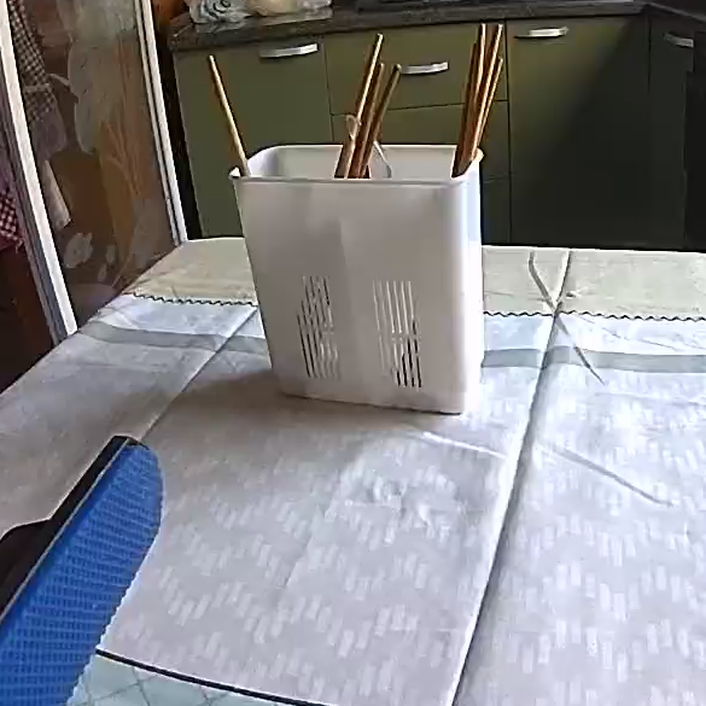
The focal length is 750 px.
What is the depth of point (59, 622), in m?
0.08
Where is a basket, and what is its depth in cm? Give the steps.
Position in the image: (362, 270)
Endpoints: (254, 279), (482, 279)
Span in pixels = 482 − 254 = 228 px
True span ≈ 14.0 cm
Depth = focal length × true span ÷ span in pixels = 750 × 14.0 ÷ 228 = 46.1 cm
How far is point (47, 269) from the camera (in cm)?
101.9
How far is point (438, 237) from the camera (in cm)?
40.3
